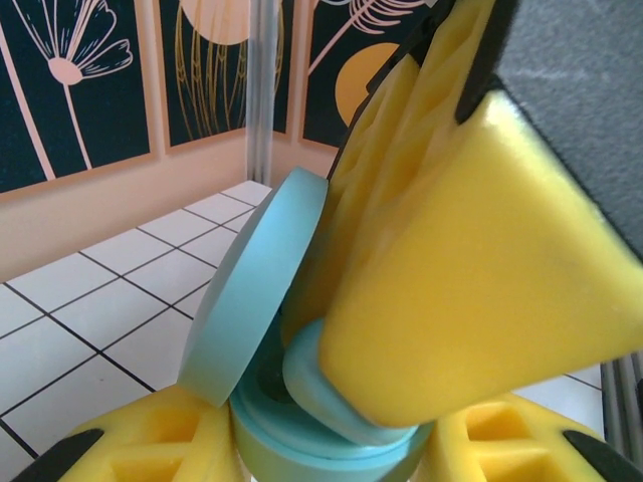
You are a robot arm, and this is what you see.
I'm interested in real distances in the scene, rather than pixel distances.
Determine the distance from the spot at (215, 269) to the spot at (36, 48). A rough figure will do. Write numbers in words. Thirty-five centimetres
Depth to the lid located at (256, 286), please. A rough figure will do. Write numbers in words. Six centimetres
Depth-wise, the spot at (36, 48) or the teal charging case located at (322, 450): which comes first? The teal charging case located at (322, 450)
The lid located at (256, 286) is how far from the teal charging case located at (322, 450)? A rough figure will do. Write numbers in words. Three centimetres
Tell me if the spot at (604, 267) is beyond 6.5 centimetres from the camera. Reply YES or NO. NO
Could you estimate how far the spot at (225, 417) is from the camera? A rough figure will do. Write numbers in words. Seven centimetres
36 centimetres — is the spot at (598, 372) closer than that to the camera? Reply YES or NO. NO
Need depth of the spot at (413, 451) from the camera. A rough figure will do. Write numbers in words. Seven centimetres
